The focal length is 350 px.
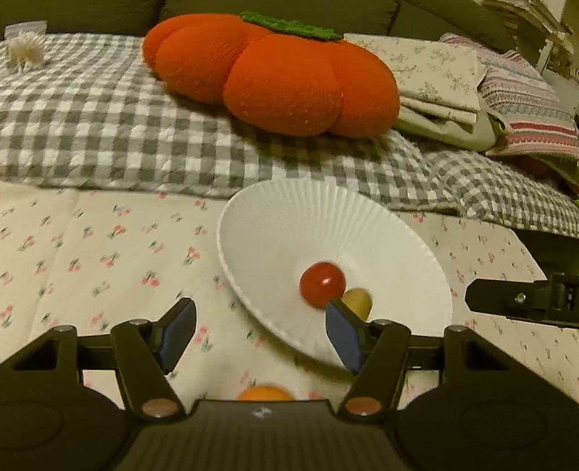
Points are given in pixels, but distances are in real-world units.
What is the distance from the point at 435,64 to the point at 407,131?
0.542 ft

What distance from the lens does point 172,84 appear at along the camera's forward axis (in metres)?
0.339

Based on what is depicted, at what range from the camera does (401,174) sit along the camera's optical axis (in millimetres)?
435

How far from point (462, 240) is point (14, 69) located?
0.681 metres

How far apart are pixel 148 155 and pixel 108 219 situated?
76 millimetres

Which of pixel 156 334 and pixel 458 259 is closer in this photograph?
pixel 156 334

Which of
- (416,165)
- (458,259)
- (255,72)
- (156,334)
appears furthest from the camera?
(416,165)

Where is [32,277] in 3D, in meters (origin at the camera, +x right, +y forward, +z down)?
(-0.198, 0.213, 0.034)

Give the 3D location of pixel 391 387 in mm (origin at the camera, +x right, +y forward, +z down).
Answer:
(23, 70, 34)

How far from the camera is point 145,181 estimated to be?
0.312 metres

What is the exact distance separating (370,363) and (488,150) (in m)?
0.661

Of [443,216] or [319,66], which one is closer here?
[319,66]

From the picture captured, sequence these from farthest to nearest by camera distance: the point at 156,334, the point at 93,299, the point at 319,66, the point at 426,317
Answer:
the point at 319,66 → the point at 426,317 → the point at 93,299 → the point at 156,334

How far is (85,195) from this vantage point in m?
0.293

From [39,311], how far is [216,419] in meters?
0.216

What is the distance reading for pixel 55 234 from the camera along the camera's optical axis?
250 millimetres

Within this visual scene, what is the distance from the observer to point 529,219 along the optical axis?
1.719 ft

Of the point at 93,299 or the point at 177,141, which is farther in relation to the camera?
the point at 177,141

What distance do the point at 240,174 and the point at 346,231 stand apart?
0.121m

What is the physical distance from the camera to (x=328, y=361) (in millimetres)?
195

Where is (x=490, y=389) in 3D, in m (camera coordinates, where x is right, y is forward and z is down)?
(0.045, 0.061, 0.034)

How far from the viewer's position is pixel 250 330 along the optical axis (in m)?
0.240

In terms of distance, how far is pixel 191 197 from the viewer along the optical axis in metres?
0.330
